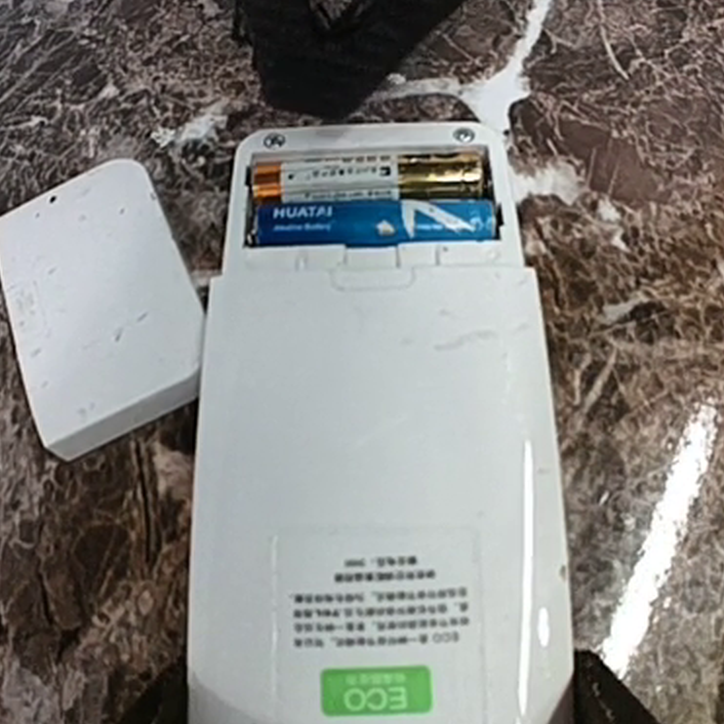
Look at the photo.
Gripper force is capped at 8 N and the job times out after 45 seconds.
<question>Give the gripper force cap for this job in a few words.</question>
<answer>8 N</answer>
<question>Do I correct left or right to get aligned with the white squarish cover plate @ (92, 305)?</question>
<answer>left</answer>
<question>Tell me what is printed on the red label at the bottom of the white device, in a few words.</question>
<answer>The label is green; it says ECO.</answer>
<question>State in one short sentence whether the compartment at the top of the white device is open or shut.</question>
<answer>The compartment is open.</answer>
<question>Would the gripper still be short of the white squarish cover plate @ (92, 305) after advancing 10cm in the direction it points? Return a boolean.</question>
<answer>false</answer>
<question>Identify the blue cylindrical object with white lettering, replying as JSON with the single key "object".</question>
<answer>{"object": "battery"}</answer>
<question>From the camera, how far is the white remote control @ (373, 494) in centimetres? Just the number.</question>
<answer>9.3</answer>
